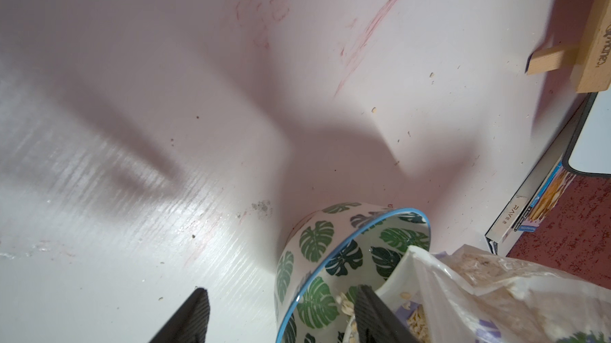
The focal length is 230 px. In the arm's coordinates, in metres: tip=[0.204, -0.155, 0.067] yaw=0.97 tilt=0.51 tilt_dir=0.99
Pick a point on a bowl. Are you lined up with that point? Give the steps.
Bowl: pixel (315, 245)
Spot straight below the gripper: (236, 218)
Error right in the picture ~ 0.029 m
Error up in the picture ~ 0.000 m
Picture right, in the arm's axes = (cos(yaw), sin(yaw)) = (cos(0.97), sin(0.97)) = (0.565, 0.825)
Picture up, in the arm's axes = (-sin(yaw), cos(yaw)) = (-0.825, 0.565)
Move = error right * picture right + error up * picture up = 0.029 * (0.565, 0.825) + 0.000 * (-0.825, 0.565) = (0.016, 0.024) m
Target = tip + move = (0.204, -0.155) + (0.016, 0.024) = (0.220, -0.131) m
Length of the move = sqrt(0.016**2 + 0.024**2) = 0.029 m
Lined up (within 0.02 m)? 0.029 >= 0.02, so no
